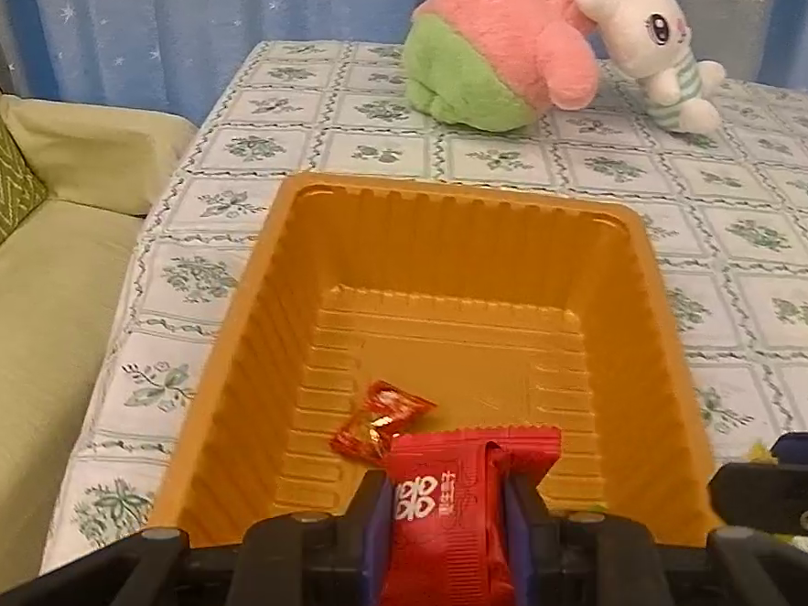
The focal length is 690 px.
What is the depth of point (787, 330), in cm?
43.0
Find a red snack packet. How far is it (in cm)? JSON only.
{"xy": [447, 587], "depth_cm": 13.5}
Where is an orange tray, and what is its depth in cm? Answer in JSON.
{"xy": [498, 306], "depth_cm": 42.3}
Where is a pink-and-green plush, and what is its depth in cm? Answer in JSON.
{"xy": [498, 49], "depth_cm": 52.6}
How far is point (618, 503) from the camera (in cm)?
31.2
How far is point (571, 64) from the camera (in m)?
0.514
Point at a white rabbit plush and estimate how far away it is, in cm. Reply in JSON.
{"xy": [645, 33], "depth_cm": 55.7}
